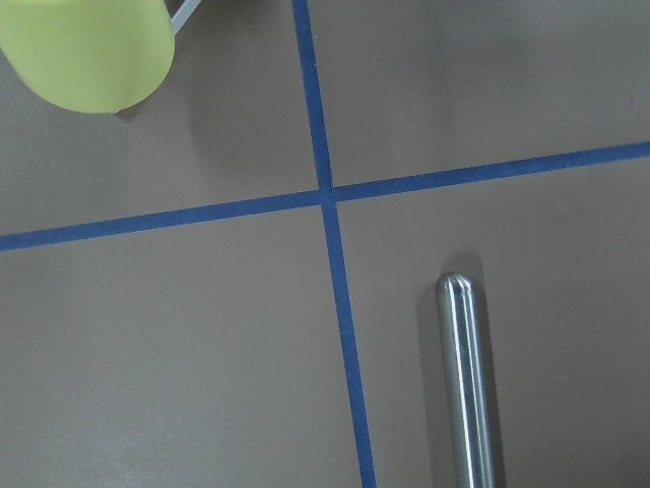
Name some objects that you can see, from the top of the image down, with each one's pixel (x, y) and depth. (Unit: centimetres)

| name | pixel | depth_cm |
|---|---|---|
| light green cup | [86, 56] | 18.2 |
| silver metal rod | [455, 291] | 30.9 |

